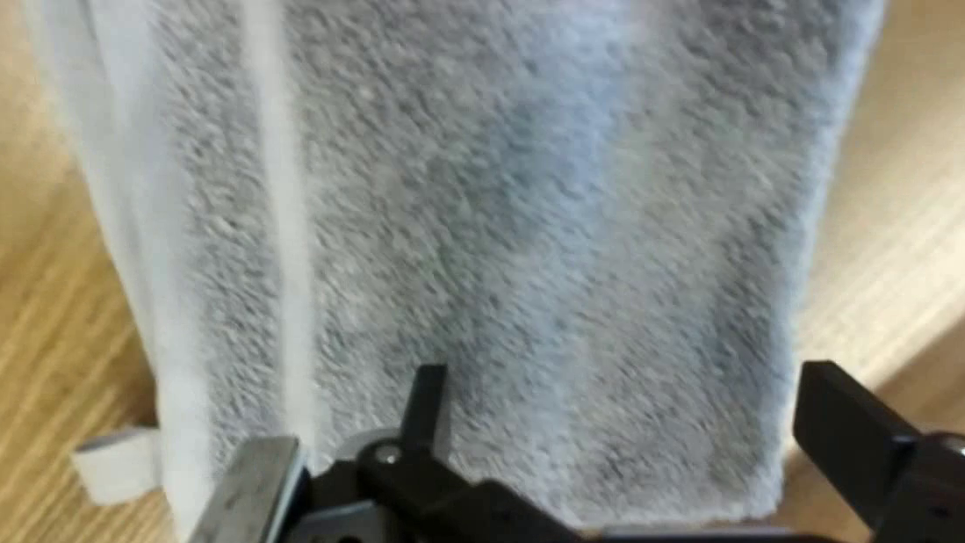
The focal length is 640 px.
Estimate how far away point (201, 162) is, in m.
0.164
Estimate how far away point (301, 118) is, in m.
0.160
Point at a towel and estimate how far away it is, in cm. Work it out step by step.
Position in the image: (500, 255)
Edges: (117, 269), (808, 269)
Size in the image = 808 - 117 = 691 px
Physical size ~ 19.1 cm
Depth = focal length * physical size / size in the image = 640 * 19.1 / 691 = 17.7 cm
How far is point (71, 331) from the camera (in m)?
0.183
